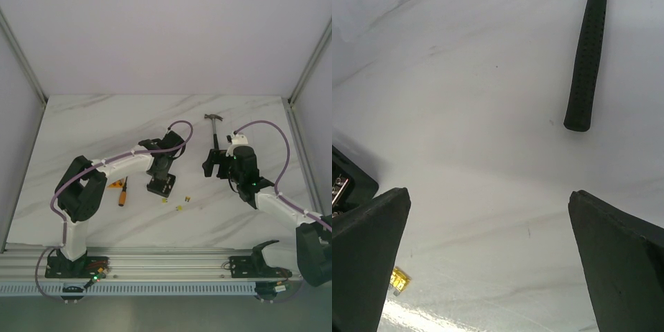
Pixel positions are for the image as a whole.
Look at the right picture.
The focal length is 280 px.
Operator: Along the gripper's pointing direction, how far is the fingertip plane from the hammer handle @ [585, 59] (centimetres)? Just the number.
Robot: 12.9
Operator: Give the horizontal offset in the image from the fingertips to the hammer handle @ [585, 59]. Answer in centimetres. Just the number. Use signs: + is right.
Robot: 8.0
